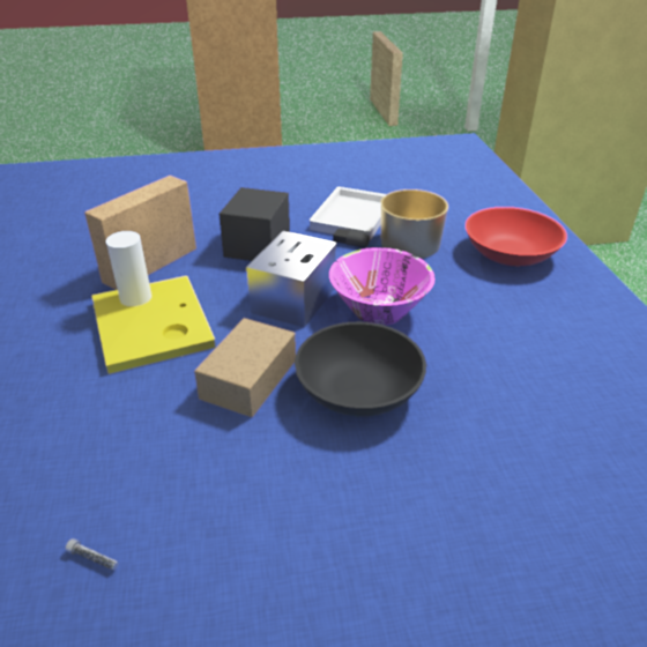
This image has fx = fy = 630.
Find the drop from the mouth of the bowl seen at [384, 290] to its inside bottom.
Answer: 4.0cm
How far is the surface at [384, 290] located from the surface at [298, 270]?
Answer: 10.8cm
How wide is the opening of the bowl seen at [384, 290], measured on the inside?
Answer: 9.7cm
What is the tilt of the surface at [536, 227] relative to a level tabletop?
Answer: 55°
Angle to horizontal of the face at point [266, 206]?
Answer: 0°
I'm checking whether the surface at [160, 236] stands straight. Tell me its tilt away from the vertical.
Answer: 0°
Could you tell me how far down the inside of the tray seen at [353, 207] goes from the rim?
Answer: 0.9cm
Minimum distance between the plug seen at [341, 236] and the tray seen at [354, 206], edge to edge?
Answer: 0.4cm
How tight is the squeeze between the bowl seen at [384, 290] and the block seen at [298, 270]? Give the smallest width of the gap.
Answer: 0.6cm
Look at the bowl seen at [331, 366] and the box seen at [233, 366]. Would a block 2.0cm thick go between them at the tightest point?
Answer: no
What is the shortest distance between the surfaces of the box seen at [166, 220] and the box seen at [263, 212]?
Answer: 3.8cm
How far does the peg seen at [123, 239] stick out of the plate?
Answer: 6.9cm
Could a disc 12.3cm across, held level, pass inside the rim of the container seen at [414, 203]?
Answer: no
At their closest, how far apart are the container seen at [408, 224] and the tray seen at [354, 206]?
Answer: 1.1cm
